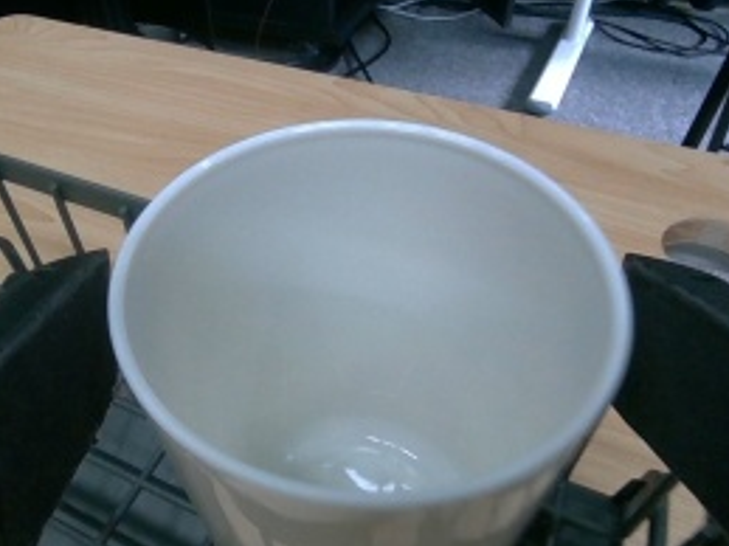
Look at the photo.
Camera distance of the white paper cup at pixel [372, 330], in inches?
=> About 5.0 inches.
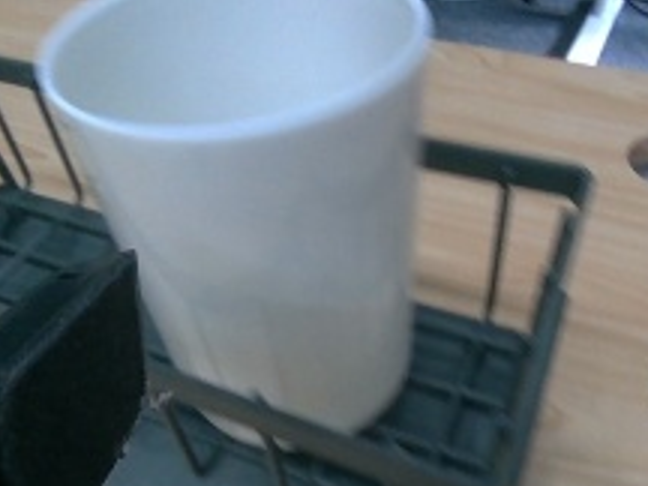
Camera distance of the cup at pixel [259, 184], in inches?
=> About 4.2 inches.
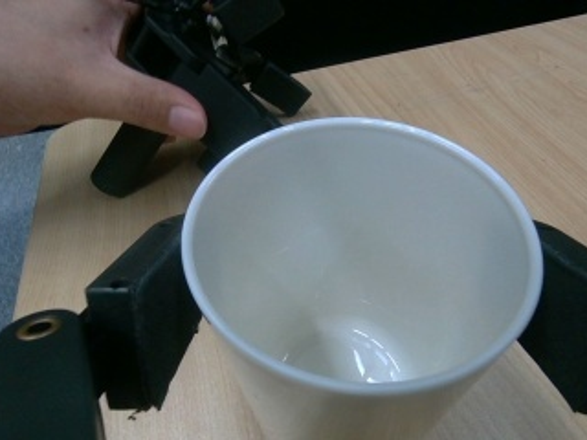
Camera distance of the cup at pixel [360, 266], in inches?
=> About 5.3 inches.
